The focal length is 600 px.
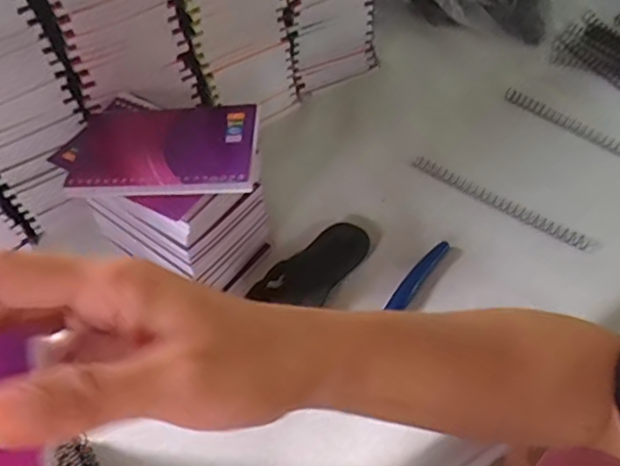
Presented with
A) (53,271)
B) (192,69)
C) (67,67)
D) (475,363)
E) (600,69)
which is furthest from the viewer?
(600,69)

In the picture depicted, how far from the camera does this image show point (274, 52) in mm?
558

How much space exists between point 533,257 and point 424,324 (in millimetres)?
267

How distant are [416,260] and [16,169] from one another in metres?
0.341

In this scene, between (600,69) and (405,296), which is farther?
(600,69)

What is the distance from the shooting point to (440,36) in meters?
0.652

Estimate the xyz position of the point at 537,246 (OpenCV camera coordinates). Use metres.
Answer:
(0.189, 0.011, 0.496)

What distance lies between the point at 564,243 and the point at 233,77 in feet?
1.062

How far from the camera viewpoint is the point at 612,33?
2.083 ft

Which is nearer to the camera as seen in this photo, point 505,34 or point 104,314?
point 104,314

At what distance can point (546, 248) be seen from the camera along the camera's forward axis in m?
0.495

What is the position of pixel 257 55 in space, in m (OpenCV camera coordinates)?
(-0.049, -0.163, 0.549)

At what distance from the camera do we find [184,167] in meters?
0.419

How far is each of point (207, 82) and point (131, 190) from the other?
0.169m

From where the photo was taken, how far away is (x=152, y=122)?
0.457 m

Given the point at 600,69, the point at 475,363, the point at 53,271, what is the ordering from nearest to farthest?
the point at 53,271 → the point at 475,363 → the point at 600,69

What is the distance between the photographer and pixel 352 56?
24.57 inches

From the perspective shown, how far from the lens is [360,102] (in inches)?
24.47

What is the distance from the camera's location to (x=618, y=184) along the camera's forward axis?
1.797ft

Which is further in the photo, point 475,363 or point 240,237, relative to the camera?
point 240,237

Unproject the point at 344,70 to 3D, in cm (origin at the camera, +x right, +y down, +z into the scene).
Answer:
(3.7, -17.4, 63.9)

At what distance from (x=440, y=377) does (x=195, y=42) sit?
36.8 cm

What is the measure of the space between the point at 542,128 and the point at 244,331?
1.552ft
